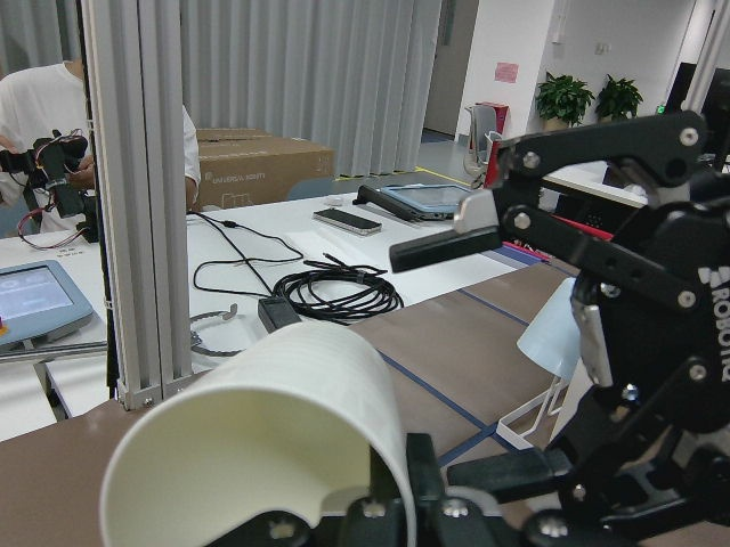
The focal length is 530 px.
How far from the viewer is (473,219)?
0.174 m

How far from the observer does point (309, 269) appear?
1.030 metres

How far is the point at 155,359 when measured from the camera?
0.494m

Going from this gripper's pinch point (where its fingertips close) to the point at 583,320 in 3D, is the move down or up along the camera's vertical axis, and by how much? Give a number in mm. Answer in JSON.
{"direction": "up", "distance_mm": 42}

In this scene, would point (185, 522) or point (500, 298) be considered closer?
point (185, 522)

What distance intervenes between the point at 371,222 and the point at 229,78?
106.25 inches

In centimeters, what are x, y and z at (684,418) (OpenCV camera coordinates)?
(10.7, 4.8, 17.8)

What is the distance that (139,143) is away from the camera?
0.411m

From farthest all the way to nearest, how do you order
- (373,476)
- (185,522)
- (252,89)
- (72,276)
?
(252,89) > (72,276) > (185,522) > (373,476)

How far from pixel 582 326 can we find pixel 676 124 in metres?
0.071

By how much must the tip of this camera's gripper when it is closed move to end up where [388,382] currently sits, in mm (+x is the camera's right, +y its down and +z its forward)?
(-5, -21, 22)

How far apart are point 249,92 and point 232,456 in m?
3.788

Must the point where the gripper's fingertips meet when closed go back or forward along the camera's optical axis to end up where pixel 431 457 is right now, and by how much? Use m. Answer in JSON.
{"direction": "back", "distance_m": 0.019}

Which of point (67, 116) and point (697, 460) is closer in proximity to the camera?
point (697, 460)

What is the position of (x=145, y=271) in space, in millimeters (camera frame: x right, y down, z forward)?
(-191, -3, 455)

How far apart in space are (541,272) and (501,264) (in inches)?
8.49

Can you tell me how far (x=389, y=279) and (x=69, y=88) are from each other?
1000 mm

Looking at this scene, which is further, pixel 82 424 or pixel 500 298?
pixel 500 298

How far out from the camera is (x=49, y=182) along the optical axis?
999mm

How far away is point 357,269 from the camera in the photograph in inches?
40.43

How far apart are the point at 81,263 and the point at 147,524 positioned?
3.040 feet

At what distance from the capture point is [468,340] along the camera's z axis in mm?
709

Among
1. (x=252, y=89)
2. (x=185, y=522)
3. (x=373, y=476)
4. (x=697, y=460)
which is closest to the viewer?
(x=373, y=476)

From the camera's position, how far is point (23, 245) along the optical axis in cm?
99.4

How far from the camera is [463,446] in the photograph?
1.711ft

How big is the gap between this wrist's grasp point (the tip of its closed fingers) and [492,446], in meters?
0.398

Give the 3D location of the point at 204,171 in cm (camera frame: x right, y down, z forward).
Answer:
(-84.8, -54.3, 275.0)
